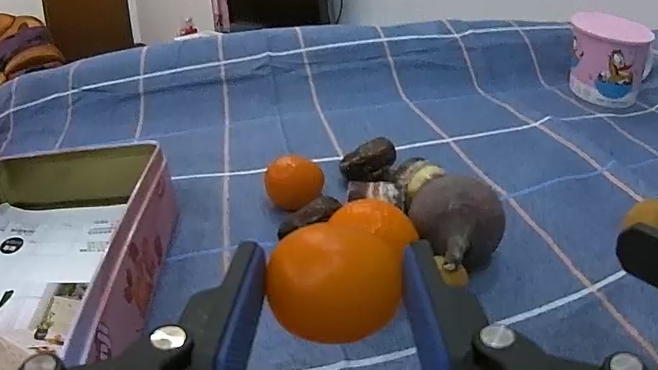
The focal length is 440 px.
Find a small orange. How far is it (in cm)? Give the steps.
Location: (295, 181)
Opposite edges: (269, 196), (316, 165)
Size in pixels = √((316 - 269)² + (196 - 165)²) = 56 px
True size ≈ 3.6 cm
Distance = focal length · true size / size in pixels = 440 · 3.6 / 56 = 28.3 cm
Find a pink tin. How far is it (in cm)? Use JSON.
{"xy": [611, 47], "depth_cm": 37.9}
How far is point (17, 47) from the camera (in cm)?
268.2
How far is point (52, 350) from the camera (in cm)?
16.5
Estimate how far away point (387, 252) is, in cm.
11.8
